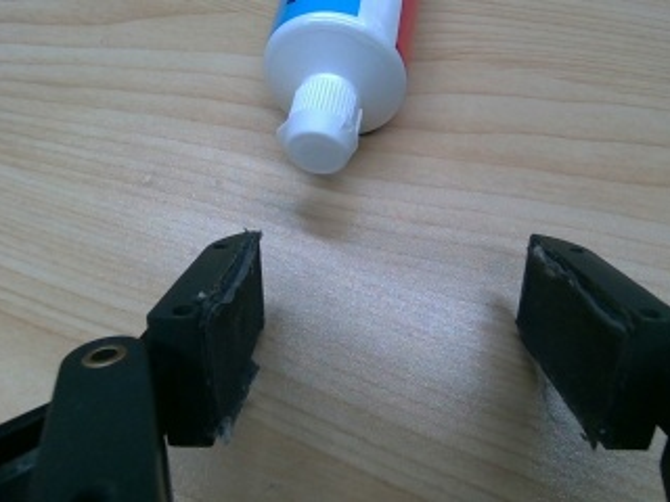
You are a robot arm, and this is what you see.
How far away does the point at x=394, y=452 sit from the point where this was shot?
A. 0.164 metres
B. 0.096 metres
C. 0.056 metres
B
Are the camera and the point at x=549, y=61 separated by more than 0.3 metres?
A. No
B. Yes
A
Give me the range from the camera to the point at x=331, y=337.
A. 0.237 metres
B. 0.519 metres
C. 1.138 metres
D. 0.108 metres
D
For the point at x=338, y=306 and the point at x=91, y=151, which is farther from the camera?
A. the point at x=338, y=306
B. the point at x=91, y=151
B
What depth does the camera see the point at x=260, y=346 at?
A. 0.108 metres
B. 0.711 metres
C. 0.379 metres
D. 0.202 metres
A
